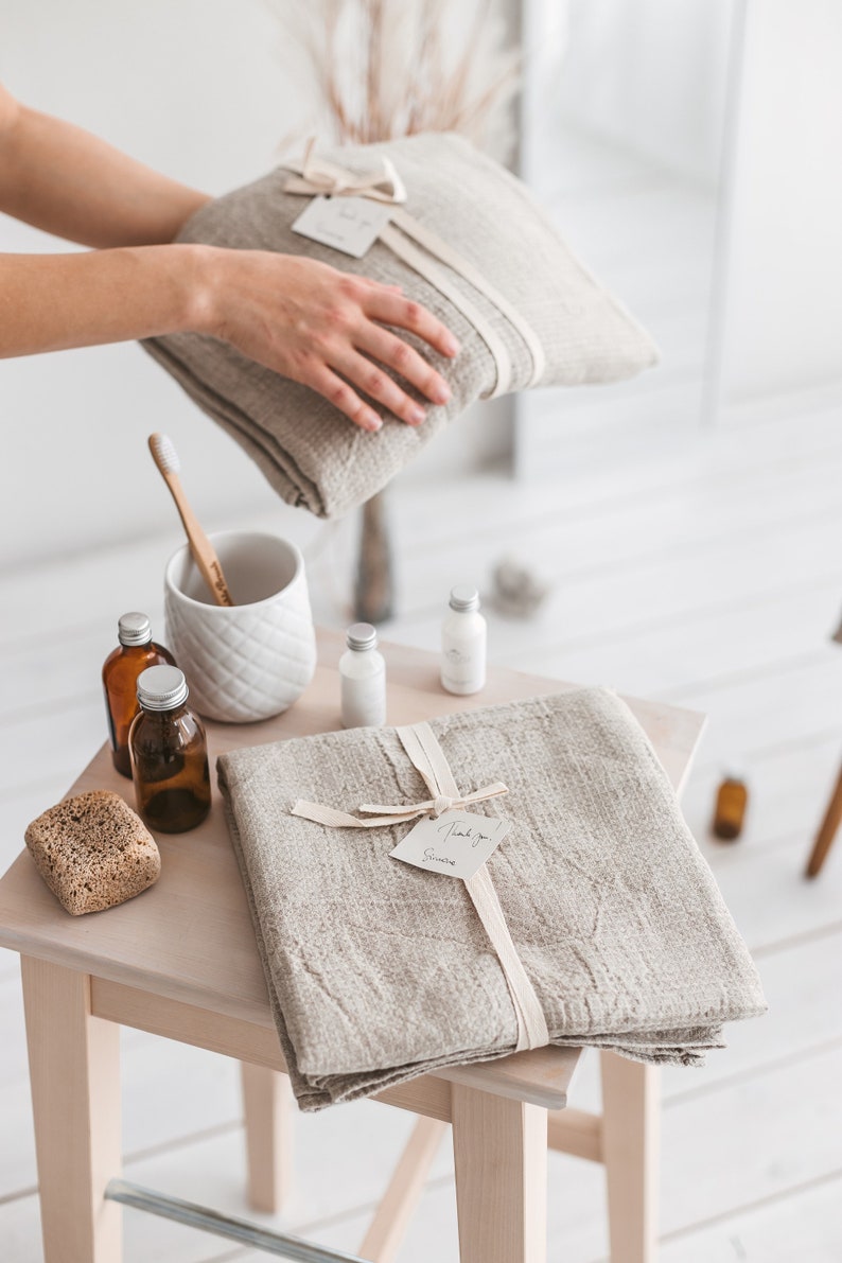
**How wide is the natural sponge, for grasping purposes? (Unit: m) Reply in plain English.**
Width-wise, the natural sponge comes in at 0.062 m.

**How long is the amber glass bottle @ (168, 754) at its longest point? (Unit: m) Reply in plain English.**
Lengthwise, the amber glass bottle @ (168, 754) comes in at around 0.084 m.

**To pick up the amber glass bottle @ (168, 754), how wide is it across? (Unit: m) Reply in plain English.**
A grasp on the amber glass bottle @ (168, 754) requires a jaw opening of about 0.038 m.

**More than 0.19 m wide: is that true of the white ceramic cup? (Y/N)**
N

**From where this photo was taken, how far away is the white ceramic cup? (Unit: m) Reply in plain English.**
The camera sees the white ceramic cup at a depth of 1.051 m.

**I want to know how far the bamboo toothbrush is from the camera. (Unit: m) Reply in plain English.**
From the lens, the bamboo toothbrush is about 1.062 m away.

